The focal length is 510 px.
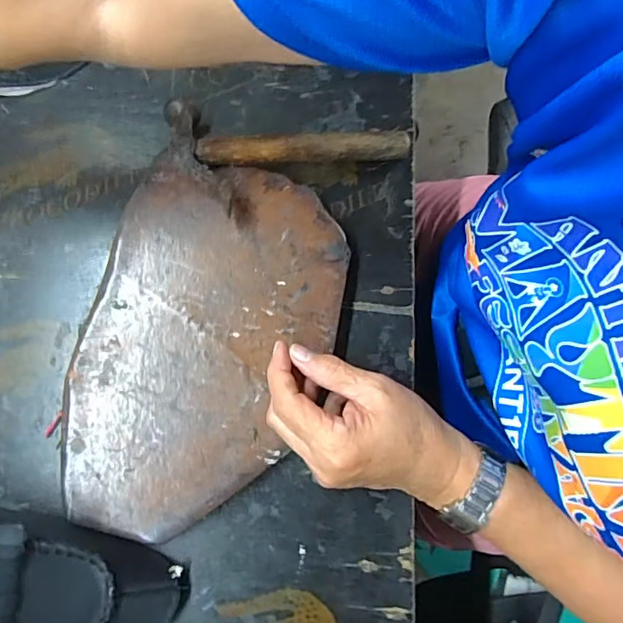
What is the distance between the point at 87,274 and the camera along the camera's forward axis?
384 mm

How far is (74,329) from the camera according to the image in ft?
1.228

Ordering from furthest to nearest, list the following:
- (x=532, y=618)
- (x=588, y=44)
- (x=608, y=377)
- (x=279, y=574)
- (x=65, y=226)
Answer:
(x=532, y=618), (x=65, y=226), (x=279, y=574), (x=608, y=377), (x=588, y=44)

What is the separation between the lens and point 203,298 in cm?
36.8

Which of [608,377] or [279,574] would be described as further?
[279,574]

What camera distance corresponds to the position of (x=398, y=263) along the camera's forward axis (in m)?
0.403

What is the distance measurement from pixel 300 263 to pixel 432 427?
0.480 ft

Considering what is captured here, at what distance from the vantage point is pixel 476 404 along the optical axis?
402 millimetres

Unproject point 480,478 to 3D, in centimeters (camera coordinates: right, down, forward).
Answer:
(10.5, 10.4, 33.1)

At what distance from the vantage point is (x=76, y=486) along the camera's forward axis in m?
0.332

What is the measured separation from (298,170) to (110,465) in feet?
0.849

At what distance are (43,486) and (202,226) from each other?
0.213 metres

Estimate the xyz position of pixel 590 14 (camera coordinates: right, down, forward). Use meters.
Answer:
(0.092, -0.099, 0.170)

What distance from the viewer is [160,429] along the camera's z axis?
345 millimetres

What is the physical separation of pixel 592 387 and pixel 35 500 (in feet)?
1.144

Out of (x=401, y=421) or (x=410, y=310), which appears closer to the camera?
(x=401, y=421)

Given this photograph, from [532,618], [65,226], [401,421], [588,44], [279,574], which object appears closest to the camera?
[588,44]

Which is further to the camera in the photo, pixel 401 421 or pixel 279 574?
pixel 279 574

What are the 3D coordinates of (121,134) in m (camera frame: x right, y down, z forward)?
(-0.159, -0.147, 0.411)

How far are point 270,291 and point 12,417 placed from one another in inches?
8.08

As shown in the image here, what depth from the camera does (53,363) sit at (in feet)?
1.206

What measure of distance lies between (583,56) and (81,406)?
33.8 centimetres

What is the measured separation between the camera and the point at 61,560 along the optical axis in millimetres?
290
